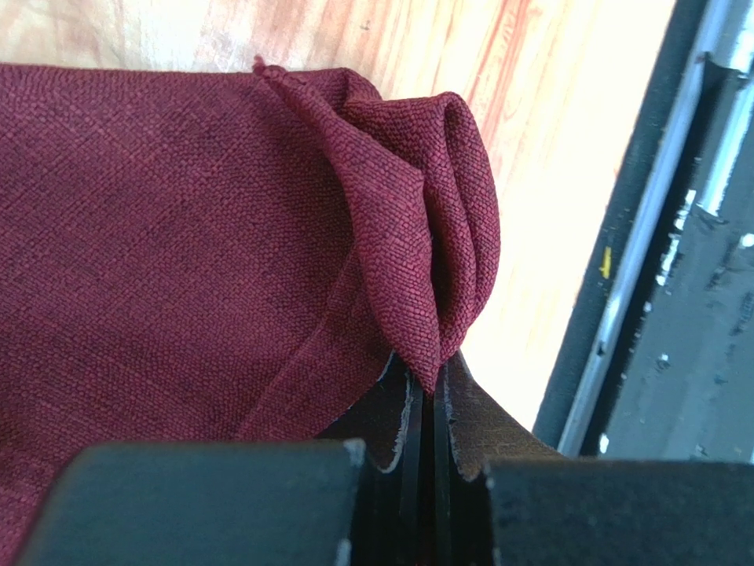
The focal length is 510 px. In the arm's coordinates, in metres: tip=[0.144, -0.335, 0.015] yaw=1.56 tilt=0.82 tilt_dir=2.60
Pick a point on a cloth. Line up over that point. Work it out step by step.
Cloth: pixel (100, 237)
Spot straight below the gripper: (420, 347)
Offset right in the image ≈ -0.078 m
Offset up in the image ≈ 0.036 m
Image right, in the arm's axes = (cos(yaw), sin(yaw)) = (cos(1.56), sin(1.56)) = (0.011, 1.000)
Image up, in the arm's axes = (-sin(yaw), cos(yaw)) = (-1.000, 0.011)
Move = offset right * image right + offset up * image up = -0.078 * (0.011, 1.000) + 0.036 * (-1.000, 0.011) = (-0.037, -0.078) m
New position = tip + move = (0.144, -0.335) + (-0.037, -0.078) = (0.107, -0.413) m
Distance to move = sqrt((-0.037)^2 + (-0.078)^2) = 0.086 m
Lined up already (within 0.02 m)? 0.086 >= 0.02, so no
